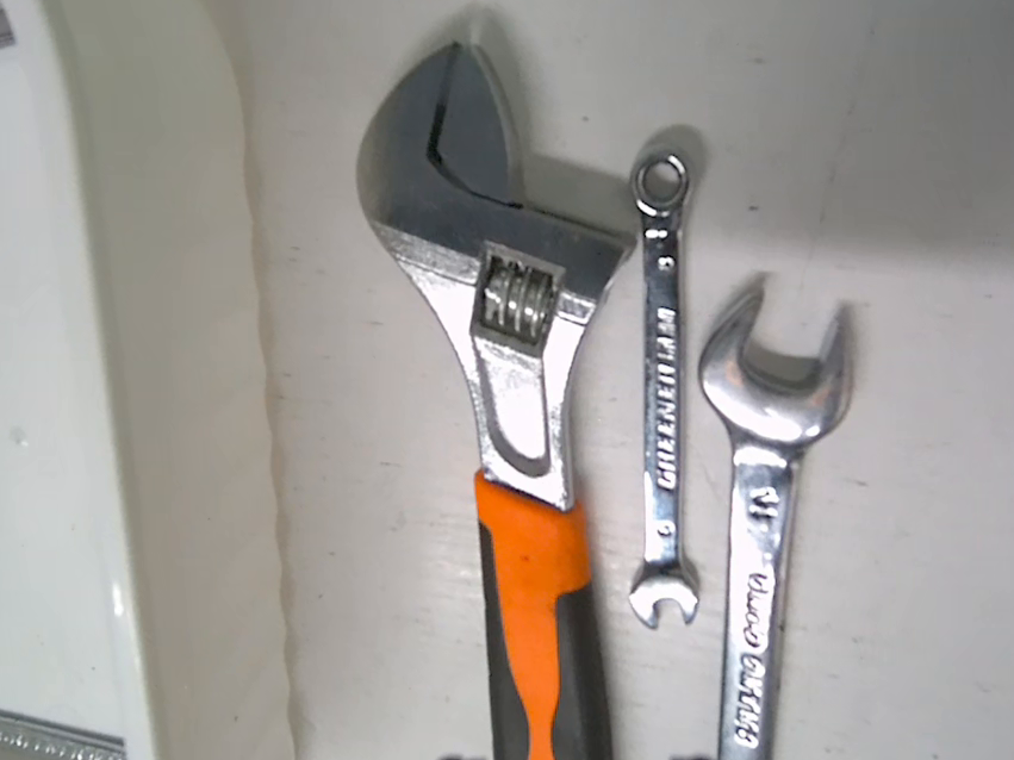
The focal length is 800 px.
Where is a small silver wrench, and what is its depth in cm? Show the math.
Location: (660, 175)
Edges: (663, 147), (663, 603)
Size in the image = 603 − 147 = 456 px
Actual size ≈ 9.2 cm
Distance from the camera = focal length × actual size ÷ size in the image = 800 × 9.2 ÷ 456 = 16.1 cm
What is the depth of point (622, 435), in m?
0.172
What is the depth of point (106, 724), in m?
0.217
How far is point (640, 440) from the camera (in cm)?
17.2
